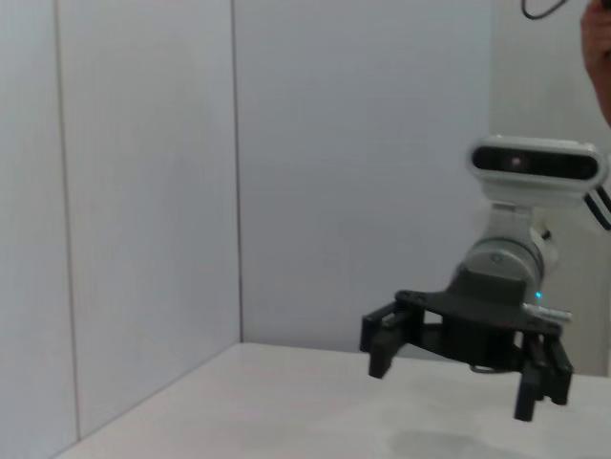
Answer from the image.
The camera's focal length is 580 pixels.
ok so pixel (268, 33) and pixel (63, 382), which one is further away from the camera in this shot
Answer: Pixel (268, 33).
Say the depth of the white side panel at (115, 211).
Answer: 24.7 inches.
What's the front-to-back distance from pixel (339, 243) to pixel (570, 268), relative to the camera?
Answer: 22.8 inches.
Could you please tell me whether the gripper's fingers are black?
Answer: Yes, they are black.
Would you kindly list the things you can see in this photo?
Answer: Robot arm, black gripper, camera, pale panels, white surface, part of a person, dark cable.
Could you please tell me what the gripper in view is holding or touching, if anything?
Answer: The gripper isn't holding or touching anything.
